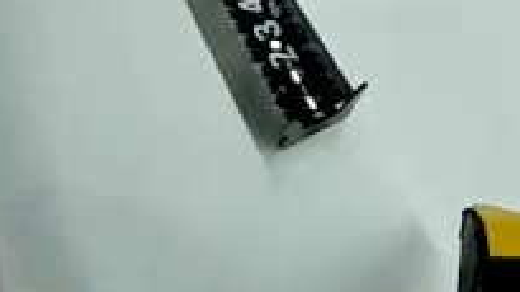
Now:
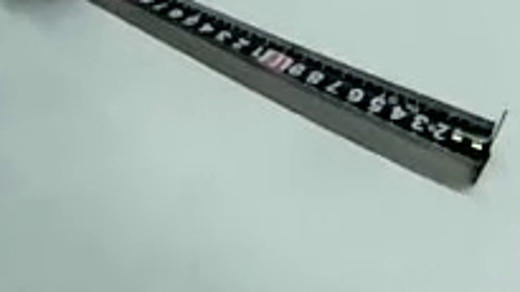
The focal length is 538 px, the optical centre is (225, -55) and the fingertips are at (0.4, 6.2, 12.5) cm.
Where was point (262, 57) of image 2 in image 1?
out of view
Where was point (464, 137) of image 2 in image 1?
[304, 83]
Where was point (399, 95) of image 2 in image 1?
out of view
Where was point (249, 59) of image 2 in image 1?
out of view
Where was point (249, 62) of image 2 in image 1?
out of view
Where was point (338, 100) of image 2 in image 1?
out of view
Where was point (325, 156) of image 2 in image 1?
out of view
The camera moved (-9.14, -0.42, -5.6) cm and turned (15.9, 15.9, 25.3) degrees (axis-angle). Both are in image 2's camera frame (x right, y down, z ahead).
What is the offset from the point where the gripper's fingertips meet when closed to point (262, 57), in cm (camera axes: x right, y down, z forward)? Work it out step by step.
Same point in image 1: out of view, so can't triangulate
Depth ~ 24.4 cm
Right of the camera = (x - centre x) * depth / focal length = (262 - 225) * 24.4 / 538 = 1.7 cm
Down from the camera = (y - centre y) * depth / focal length = (57 - (-55)) * 24.4 / 538 = 5.1 cm
Offset = (right, down, depth) - fingertips = (1.7, 5.1, 24.4) - (0.4, 6.2, 12.5) = (1.3, -1.1, 11.9) cm
Would the fingertips close on that exact spot? no
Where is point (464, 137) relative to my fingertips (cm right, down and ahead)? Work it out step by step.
Same point in image 1: (304, 83)
Lens distortion: too large to triangulate
Depth ~ 19.5 cm
Right of the camera ~ 9.8 cm
Down from the camera ~ 7.9 cm
Offset = (right, down, depth) - fingertips = (9.8, 7.9, 19.5) - (0.4, 6.2, 12.5) = (9.4, 1.7, 7.0) cm
Would the fingertips close on that exact spot? no
